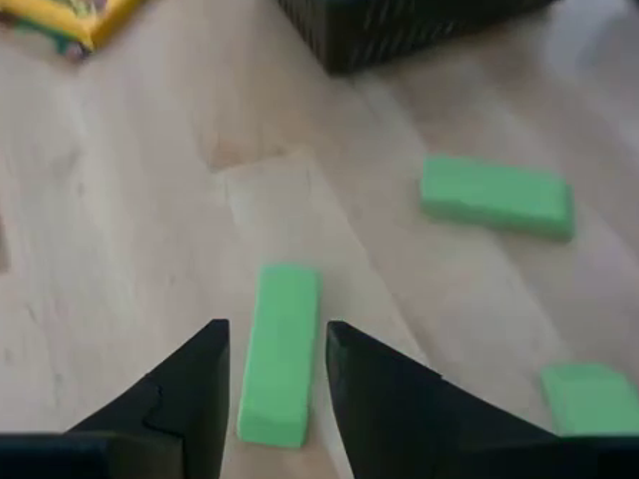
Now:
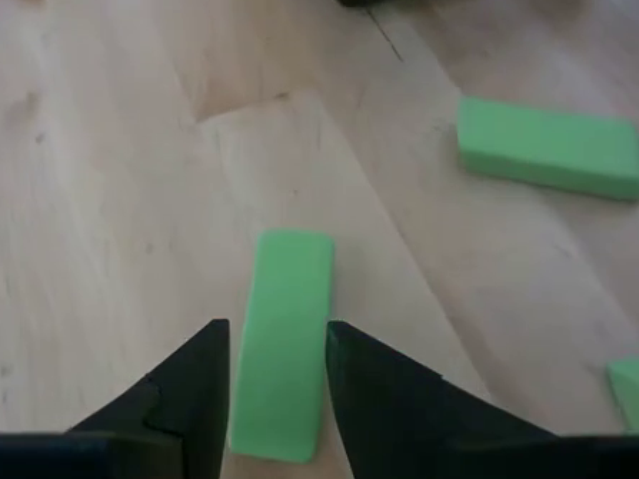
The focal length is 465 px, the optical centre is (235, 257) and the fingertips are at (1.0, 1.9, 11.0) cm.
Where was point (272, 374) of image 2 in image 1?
[272, 381]
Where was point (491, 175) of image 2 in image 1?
[450, 218]
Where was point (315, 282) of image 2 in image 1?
[305, 308]
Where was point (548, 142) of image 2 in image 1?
[493, 192]
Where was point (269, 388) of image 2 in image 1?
[268, 392]
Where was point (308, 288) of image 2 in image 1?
[299, 312]
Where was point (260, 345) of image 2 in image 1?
[263, 359]
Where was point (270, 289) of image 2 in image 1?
[270, 314]
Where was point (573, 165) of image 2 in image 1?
[514, 211]
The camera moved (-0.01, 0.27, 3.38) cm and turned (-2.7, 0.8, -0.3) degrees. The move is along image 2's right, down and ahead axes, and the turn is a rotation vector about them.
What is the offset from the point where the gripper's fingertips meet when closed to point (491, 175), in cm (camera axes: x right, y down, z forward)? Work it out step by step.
Same point in image 1: (450, 218)
Lens distortion: small
With the camera's turn undone = (450, 218) rotated by (2.7, -0.8, 0.3) degrees = (443, 197)
Parallax in x = 443 - 491 = -48 px
Pixels from centre = 443 - 235 = 208 px
Depth = (focal length * move right - pixels from centre * move ahead) / parallax = (465 * (-0.01) - 208 * 3.38) / (-48) = (-4.65 - 703.04) / (-48) = -707.69 / (-48) = 14.7 cm
Right of the camera = (x - centre x) * depth / focal length = (491 - 235) * 14.7 / 465 = 8.1 cm
Down from the camera = (y - centre y) * depth / focal length = (175 - 257) * 14.7 / 465 = -2.6 cm
Offset = (right, down, depth) - fingertips = (8.1, -2.6, 14.7) - (1.0, 1.9, 11.0) = (7.1, -4.5, 3.7) cm
Between the fingers? no
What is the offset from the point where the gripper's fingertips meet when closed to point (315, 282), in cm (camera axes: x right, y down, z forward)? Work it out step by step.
Same point in image 1: (305, 308)
Lens distortion: small
With the camera's turn undone = (305, 308) rotated by (2.7, -0.8, 0.3) degrees = (298, 286)
Parallax in x = 298 - 315 = -17 px
Pixels from centre = 298 - 235 = 63 px
Depth = (focal length * move right - pixels from centre * move ahead) / parallax = (465 * (-0.01) - 63 * 3.38) / (-17) = (-4.65 - 212.94) / (-17) = -217.59 / (-17) = 12.8 cm
Right of the camera = (x - centre x) * depth / focal length = (315 - 235) * 12.8 / 465 = 2.2 cm
Down from the camera = (y - centre y) * depth / focal length = (282 - 257) * 12.8 / 465 = 0.7 cm
Offset = (right, down, depth) - fingertips = (2.2, 0.7, 12.8) - (1.0, 1.9, 11.0) = (1.2, -1.2, 1.8) cm
Between the fingers? no
